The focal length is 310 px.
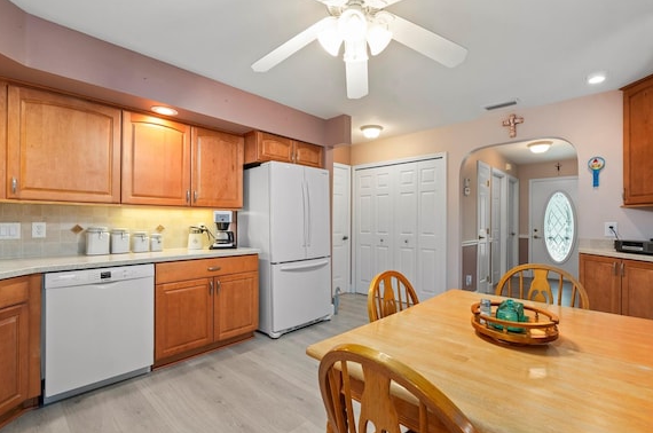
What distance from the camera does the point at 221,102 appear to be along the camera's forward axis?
278 cm

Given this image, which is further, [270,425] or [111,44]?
[111,44]

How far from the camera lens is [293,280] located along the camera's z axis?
325 cm

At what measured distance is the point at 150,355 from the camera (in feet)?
7.83

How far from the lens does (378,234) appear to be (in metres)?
4.69

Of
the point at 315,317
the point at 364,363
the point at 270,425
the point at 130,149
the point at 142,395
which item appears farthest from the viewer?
the point at 315,317

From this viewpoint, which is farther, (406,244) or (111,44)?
(406,244)

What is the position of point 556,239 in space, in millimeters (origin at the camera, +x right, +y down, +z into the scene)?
(4563, 466, 5916)

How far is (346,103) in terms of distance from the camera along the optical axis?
3188 millimetres

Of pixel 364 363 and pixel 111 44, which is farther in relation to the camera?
pixel 111 44

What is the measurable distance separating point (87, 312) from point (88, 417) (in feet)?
2.05

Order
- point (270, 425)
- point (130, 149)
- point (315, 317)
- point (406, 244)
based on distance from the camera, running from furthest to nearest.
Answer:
point (406, 244)
point (315, 317)
point (130, 149)
point (270, 425)

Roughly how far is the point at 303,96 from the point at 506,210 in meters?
4.85

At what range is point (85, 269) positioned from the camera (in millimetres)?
2125

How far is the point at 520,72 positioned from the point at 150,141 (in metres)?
3.08

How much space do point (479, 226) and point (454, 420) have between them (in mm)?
4532

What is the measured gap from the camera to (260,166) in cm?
321

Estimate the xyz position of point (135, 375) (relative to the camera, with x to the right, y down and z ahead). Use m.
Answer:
(-1.41, 1.18, 2.37)

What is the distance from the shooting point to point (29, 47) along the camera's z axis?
192 cm

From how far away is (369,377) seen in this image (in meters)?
0.64

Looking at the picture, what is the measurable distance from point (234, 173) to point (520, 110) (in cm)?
311

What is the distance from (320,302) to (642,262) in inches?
113

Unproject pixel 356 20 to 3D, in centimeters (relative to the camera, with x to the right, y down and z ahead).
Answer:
(14, -87, 138)
